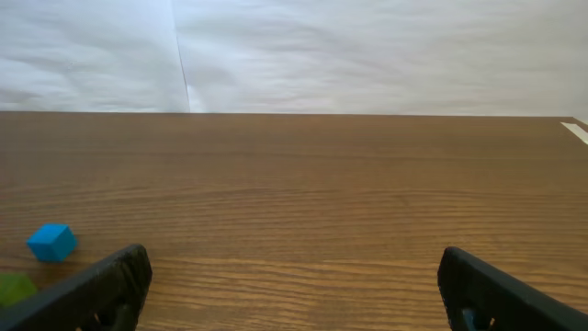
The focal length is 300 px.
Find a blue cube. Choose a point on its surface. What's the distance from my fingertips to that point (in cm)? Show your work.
Where the fingertips would meet: at (293, 261), depth: about 9.9 cm
Blue cube: at (50, 242), depth: about 29.9 cm
Forward = object depth - fingertip depth = 29.9 - 9.9 = 20.0 cm
Right of the fingertips: about -24.3 cm
Down from the fingertips: about 4.3 cm
Distance = sqrt(forward^2 + right^2 + down^2) = sqrt(20.0^2 + (-24.3)^2 + 4.3^2) = 31.8 cm
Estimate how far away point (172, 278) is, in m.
0.296
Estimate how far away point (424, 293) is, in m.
0.282
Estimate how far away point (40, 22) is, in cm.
55.2
